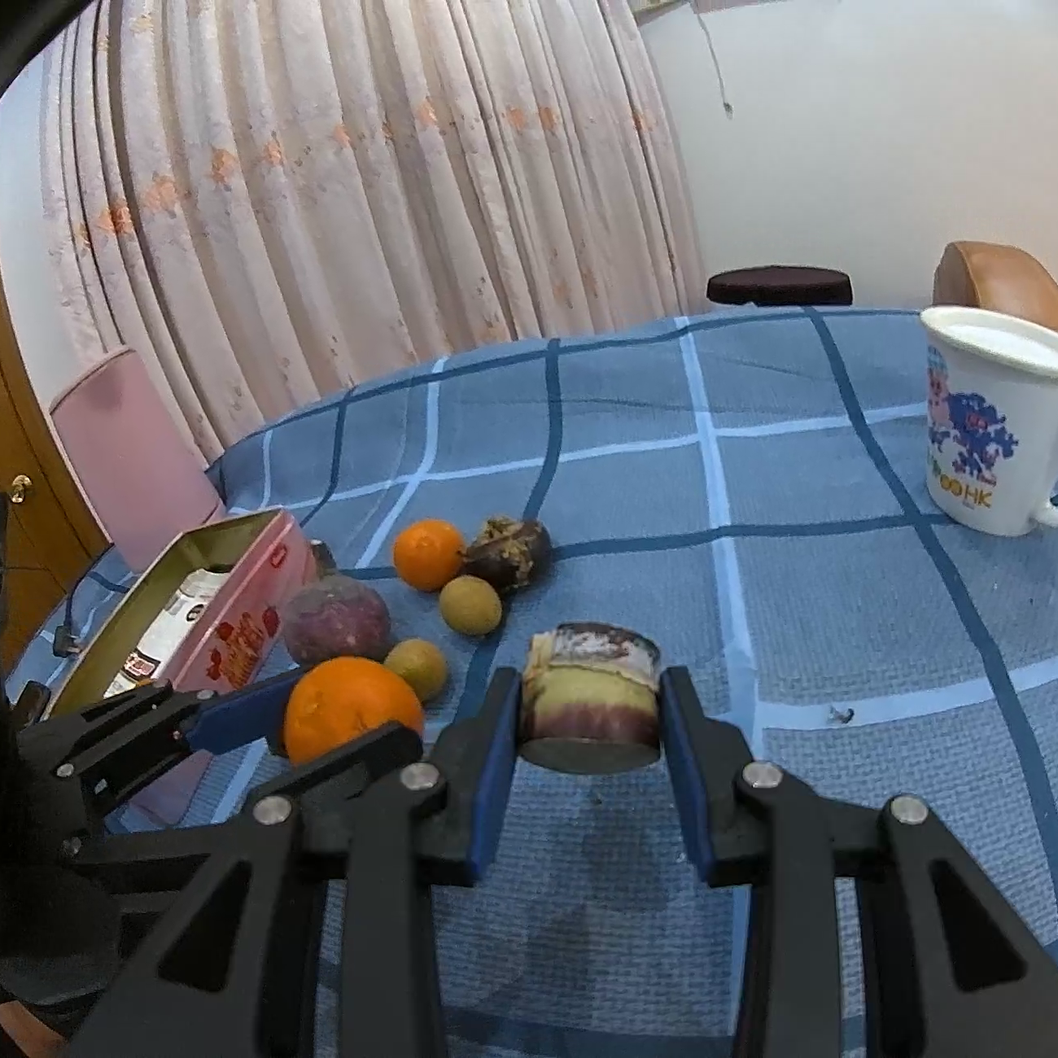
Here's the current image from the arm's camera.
Input: Kindly provide the distance between the dark stool at (775,284) and the orange at (341,699). A rough figure will do.
Output: about 203 cm
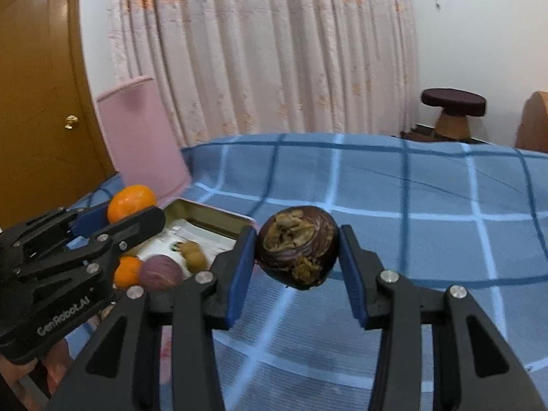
Input: Kindly provide the distance between the stool at (456,103) and the purple fruit at (160,273). A rough figure will do.
Output: about 204 cm
